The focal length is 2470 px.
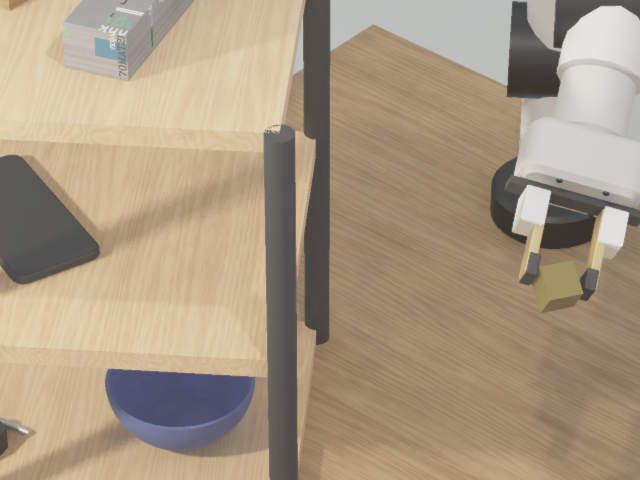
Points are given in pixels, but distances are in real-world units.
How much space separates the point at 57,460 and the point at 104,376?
105 millimetres

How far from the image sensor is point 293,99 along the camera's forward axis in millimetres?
2349

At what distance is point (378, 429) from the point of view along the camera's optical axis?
6.485 feet

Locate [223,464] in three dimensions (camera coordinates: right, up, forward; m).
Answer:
(-0.075, -0.175, 1.921)

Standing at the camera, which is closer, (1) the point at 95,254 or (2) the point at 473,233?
(1) the point at 95,254

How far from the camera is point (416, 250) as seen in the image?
2.162m

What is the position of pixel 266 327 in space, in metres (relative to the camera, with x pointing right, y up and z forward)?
(-0.038, -0.062, 1.750)

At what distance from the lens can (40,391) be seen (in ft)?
6.527

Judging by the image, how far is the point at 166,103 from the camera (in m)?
1.631

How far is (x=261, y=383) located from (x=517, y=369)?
0.214 m

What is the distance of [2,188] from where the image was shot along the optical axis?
6.129 ft

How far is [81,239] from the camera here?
1.818 metres

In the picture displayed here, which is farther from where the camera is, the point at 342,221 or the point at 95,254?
the point at 342,221

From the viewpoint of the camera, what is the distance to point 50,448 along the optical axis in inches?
76.20

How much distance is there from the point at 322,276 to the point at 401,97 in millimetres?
380

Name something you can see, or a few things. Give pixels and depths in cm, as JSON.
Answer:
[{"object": "block", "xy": [557, 286], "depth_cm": 170.2}, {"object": "phone", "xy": [37, 227], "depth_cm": 182.9}]

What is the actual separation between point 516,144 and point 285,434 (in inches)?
24.47
